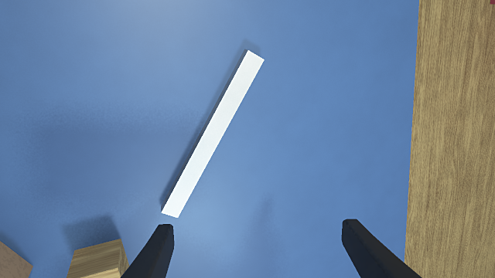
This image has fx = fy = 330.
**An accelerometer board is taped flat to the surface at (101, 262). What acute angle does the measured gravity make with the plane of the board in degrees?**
0

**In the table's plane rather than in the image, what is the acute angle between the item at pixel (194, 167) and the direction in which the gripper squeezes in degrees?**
60

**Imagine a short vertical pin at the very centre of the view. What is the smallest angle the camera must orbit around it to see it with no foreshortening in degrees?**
64

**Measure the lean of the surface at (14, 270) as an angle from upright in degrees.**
0

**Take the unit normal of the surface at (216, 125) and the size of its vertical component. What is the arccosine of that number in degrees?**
0

